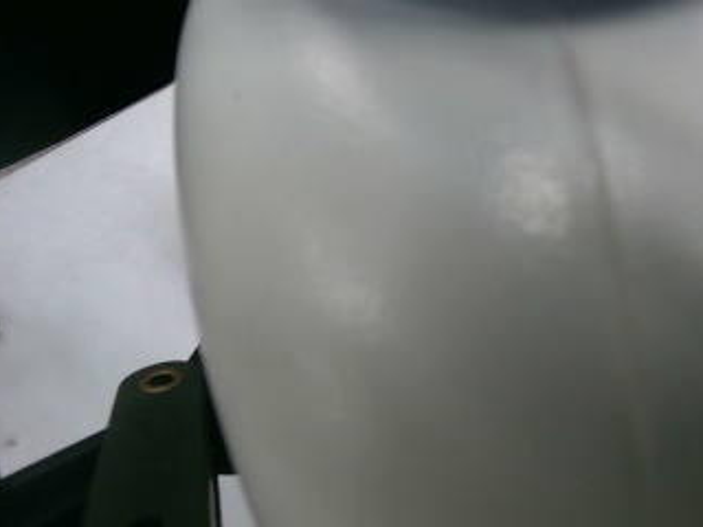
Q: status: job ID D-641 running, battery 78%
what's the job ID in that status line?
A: The job ID is D-641.
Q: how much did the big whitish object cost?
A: Can't tell from a photo.
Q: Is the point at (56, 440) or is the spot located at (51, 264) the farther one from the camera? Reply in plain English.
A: I'd go with the spot located at (51, 264).
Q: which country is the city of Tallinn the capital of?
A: Tallinn is the capital of Estonia.
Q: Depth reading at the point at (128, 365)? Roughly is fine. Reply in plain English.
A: Maybe 33cm.
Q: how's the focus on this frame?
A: Soft and a bit blurry.
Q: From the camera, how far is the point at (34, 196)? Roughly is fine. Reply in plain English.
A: Somewhere near 43cm.
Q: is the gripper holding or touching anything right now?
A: Maybe the whitish object; contact isn't clear.
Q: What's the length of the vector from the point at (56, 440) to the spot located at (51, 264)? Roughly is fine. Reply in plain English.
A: My estimate is 15cm.
